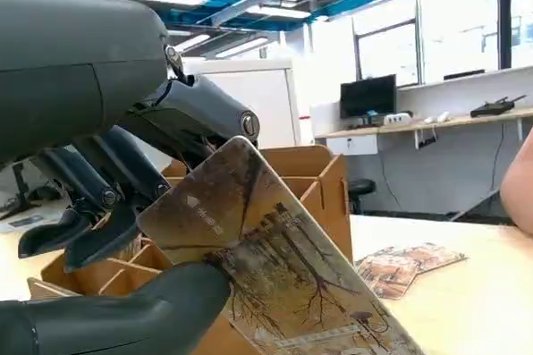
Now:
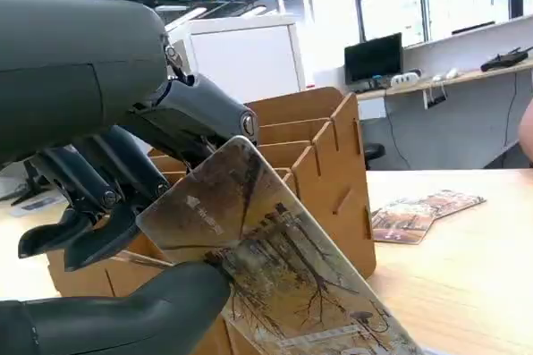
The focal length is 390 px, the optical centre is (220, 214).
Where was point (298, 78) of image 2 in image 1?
[293, 121]
